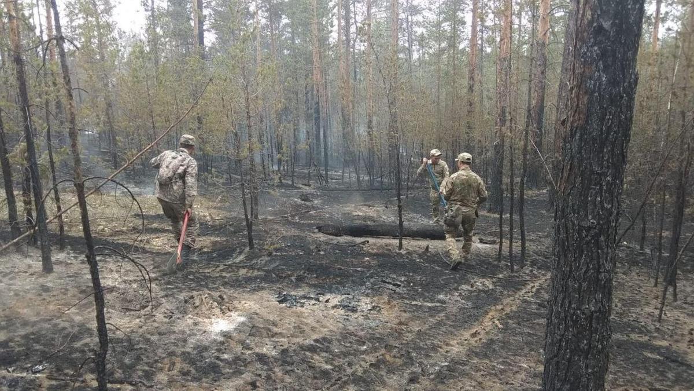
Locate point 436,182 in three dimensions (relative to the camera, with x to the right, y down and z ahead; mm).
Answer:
(2304, -328, 9891)

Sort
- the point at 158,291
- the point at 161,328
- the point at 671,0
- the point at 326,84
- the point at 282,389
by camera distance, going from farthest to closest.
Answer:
the point at 326,84, the point at 671,0, the point at 158,291, the point at 161,328, the point at 282,389

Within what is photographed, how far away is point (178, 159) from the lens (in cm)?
604

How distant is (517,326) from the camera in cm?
470

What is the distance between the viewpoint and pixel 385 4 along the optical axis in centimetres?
3662

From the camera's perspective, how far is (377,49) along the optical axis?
27.2 m

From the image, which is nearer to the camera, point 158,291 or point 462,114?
point 158,291

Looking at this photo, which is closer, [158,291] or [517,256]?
[158,291]

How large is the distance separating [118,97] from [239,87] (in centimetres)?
1331

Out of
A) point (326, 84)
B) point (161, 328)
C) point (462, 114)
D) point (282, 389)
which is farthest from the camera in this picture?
point (326, 84)

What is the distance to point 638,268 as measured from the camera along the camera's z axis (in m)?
7.44

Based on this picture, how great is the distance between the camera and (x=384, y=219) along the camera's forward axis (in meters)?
11.3

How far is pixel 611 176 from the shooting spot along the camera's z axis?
2250mm

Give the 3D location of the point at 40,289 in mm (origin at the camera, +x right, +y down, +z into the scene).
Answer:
(-3704, 1140, 4641)

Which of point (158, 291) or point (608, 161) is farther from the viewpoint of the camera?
point (158, 291)

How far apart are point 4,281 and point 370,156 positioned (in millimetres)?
15826

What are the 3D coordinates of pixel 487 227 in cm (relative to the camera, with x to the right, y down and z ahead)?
(393, 89, 1070)

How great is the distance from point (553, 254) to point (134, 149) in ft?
50.3

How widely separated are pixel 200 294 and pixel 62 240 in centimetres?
331

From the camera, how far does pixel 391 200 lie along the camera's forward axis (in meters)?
14.6

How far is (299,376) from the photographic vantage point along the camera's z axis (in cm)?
330

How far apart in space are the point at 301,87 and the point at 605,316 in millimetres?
26585

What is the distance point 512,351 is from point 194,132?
1458cm
